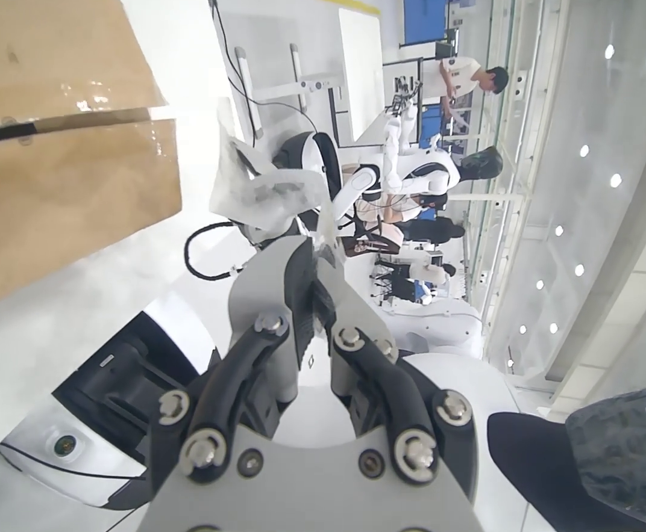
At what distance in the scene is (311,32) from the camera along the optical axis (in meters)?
2.363

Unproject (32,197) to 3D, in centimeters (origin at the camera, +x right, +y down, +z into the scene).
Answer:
(-23.4, -5.5, 21.1)

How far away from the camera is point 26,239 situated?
216 millimetres

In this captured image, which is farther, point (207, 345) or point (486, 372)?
point (207, 345)

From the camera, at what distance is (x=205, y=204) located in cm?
63.5

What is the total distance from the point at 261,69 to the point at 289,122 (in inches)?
16.74

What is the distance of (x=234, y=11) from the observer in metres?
1.493

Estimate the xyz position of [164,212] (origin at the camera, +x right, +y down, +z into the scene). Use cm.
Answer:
(-19.7, -6.7, 34.7)

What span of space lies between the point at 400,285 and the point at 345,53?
154.59 inches

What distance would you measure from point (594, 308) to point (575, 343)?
83.7 cm

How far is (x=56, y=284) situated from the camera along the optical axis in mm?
379

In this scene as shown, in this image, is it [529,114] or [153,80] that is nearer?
[153,80]

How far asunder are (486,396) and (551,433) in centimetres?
8.3

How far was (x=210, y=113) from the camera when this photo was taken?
617 millimetres

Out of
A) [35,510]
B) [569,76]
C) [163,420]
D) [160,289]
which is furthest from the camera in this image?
[569,76]

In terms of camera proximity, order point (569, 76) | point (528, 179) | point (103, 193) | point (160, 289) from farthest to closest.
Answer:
point (528, 179) > point (569, 76) > point (160, 289) > point (103, 193)

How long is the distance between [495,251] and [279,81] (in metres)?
6.568

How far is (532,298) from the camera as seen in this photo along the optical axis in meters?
6.852

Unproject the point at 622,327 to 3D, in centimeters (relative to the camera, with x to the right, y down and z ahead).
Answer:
(520.1, 108.5, 478.6)

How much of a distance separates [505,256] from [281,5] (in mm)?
6838

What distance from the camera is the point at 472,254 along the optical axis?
23.172 ft

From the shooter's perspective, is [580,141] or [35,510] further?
[580,141]

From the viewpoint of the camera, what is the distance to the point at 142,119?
1.000 feet
